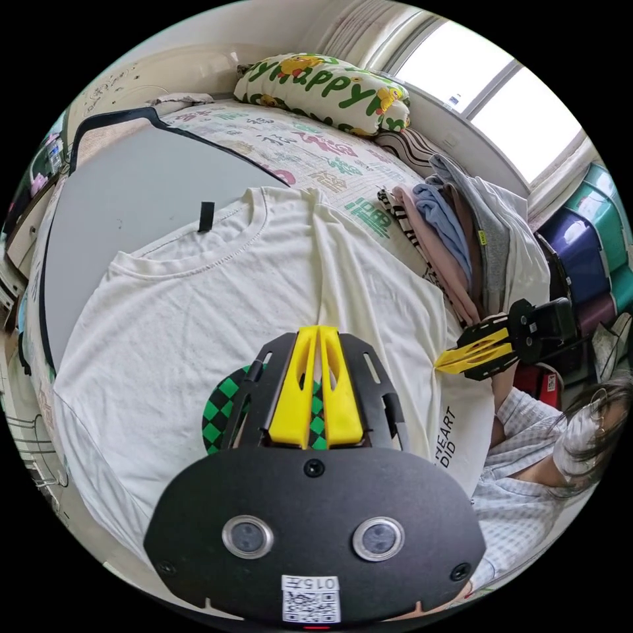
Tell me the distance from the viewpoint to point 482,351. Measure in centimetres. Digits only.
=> 15.3
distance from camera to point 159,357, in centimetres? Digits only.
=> 11.4
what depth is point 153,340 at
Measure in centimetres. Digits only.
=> 11.6
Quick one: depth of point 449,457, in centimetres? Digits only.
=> 17.2
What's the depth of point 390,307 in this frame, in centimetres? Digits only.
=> 20.1
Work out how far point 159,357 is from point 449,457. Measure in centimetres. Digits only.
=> 34.0
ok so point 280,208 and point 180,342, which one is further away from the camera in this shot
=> point 280,208
